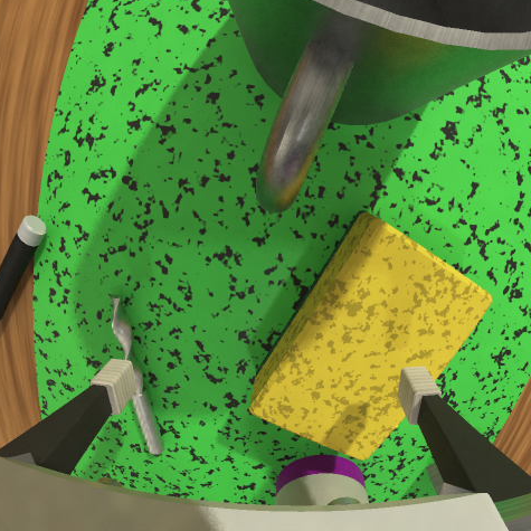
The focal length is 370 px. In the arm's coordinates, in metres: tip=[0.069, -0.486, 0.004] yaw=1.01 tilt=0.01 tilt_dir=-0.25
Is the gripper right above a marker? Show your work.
Marker: at (11, 272)
Spot straight below the gripper: (272, 322)
Gap right in the picture ≈ -0.132 m
Gap up in the picture ≈ 0.024 m
Picture right, in the arm's axes = (cos(yaw), sin(yaw)) = (cos(1.01), sin(1.01)) = (0.532, 0.847)
Picture up, in the arm's axes = (-sin(yaw), cos(yaw)) = (-0.847, 0.532)
Move = gap right · picture right + gap up · picture up = -0.132 · (0.532, 0.847) + 0.024 · (-0.847, 0.532) = (-0.091, -0.099) m
Target = tip + move = (0.069, -0.486) + (-0.091, -0.099) = (-0.022, -0.585) m
Length of the move = √((-0.091)² + (-0.099)²) = 0.134 m
Lined up (within 0.02 m)? 0.134 ≥ 0.02, so no
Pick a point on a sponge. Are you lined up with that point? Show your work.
Sponge: at (364, 338)
Spot straight below the gripper: (272, 322)
Gap right in the picture ≈ 0.036 m
Gap up in the picture ≈ 0.007 m (measured in the arm's xy plane; from this camera angle, the point appears below the landing spot)
Picture right, in the arm's axes = (cos(yaw), sin(yaw)) = (cos(1.01), sin(1.01)) = (0.532, 0.847)
Picture up, in the arm's axes = (-sin(yaw), cos(yaw)) = (-0.847, 0.532)
Move = gap right · picture right + gap up · picture up = 0.036 · (0.532, 0.847) + 0.007 · (-0.847, 0.532) = (0.013, 0.034) m
Target = tip + move = (0.069, -0.486) + (0.013, 0.034) = (0.082, -0.452) m
Length of the move = √(0.013² + 0.034²) = 0.036 m
Lined up (within 0.02 m)? 0.036 ≥ 0.02, so no
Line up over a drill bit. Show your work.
Drill bit: at (142, 394)
Spot straight below the gripper: (272, 322)
Gap right in the picture ≈ -0.066 m
Gap up in the picture ≈ -0.039 m
Picture right, in the arm's axes = (cos(yaw), sin(yaw)) = (cos(1.01), sin(1.01)) = (0.532, 0.847)
Picture up, in the arm's axes = (-sin(yaw), cos(yaw)) = (-0.847, 0.532)
Move = gap right · picture right + gap up · picture up = -0.066 · (0.532, 0.847) + (-0.039) · (-0.847, 0.532) = (-0.002, -0.077) m
Target = tip + move = (0.069, -0.486) + (-0.002, -0.077) = (0.067, -0.563) m
Length of the move = √((-0.002)² + (-0.077)²) = 0.077 m
Lined up before the move (within 0.02 m)? 0.077 ≥ 0.02, so no
